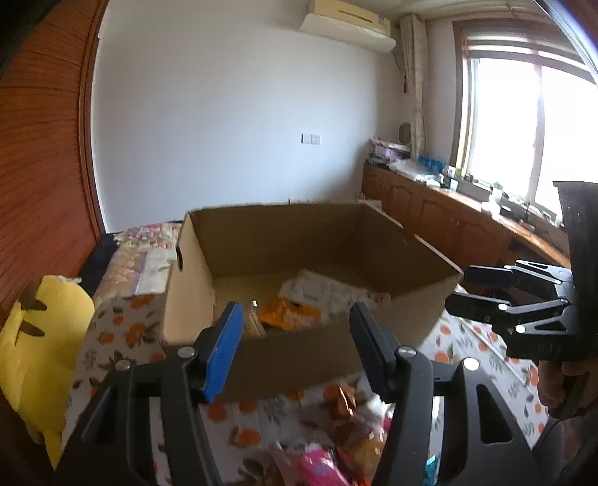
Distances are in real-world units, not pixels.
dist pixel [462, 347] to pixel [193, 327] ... 36.4 cm
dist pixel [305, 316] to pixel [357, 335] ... 20.9 cm
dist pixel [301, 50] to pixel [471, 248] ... 198.0 cm
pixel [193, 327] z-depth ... 19.5 cm
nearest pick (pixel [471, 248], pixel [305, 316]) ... pixel [305, 316]
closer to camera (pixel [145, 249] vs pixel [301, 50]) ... pixel [145, 249]
